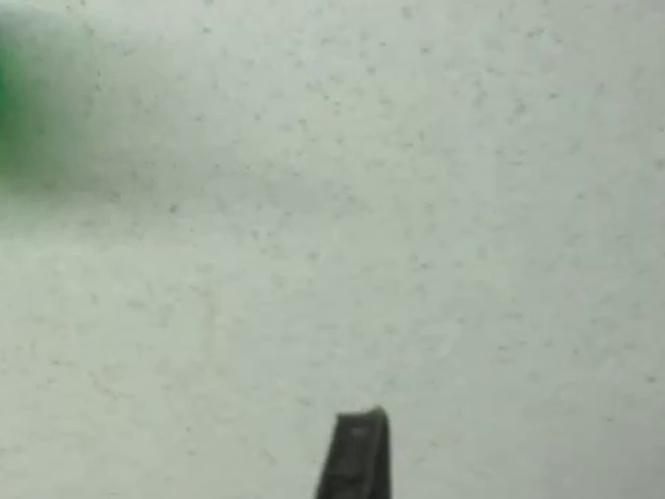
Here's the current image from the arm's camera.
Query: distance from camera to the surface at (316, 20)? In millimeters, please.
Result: 384
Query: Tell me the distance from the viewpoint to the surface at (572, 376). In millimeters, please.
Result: 383
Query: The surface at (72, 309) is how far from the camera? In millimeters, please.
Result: 435
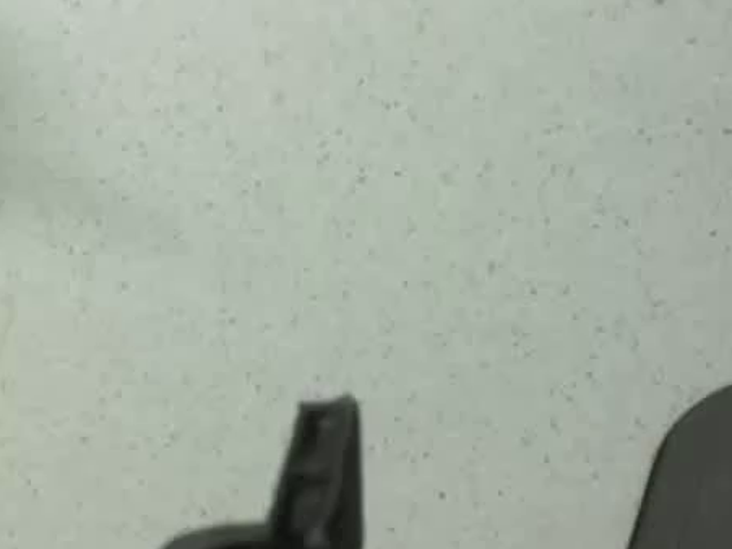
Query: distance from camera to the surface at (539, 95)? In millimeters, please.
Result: 392
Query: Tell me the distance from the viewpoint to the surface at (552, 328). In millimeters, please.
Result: 399
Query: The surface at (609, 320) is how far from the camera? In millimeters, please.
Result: 393
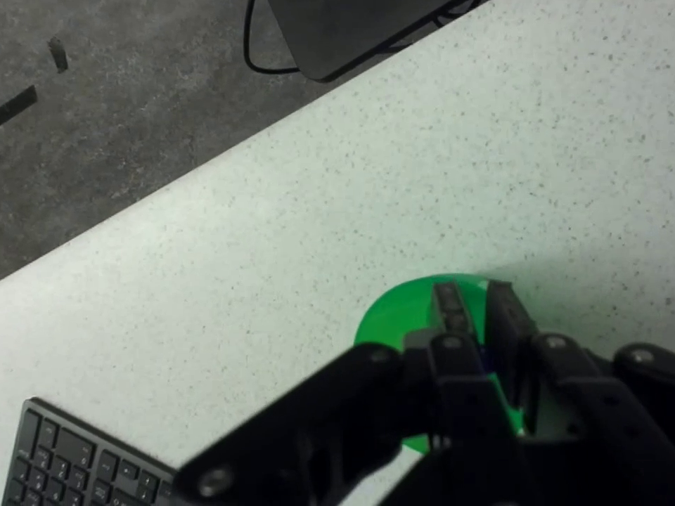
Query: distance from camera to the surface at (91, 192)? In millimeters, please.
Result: 1659
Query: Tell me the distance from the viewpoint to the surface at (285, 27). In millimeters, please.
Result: 418
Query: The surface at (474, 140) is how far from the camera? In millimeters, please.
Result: 274
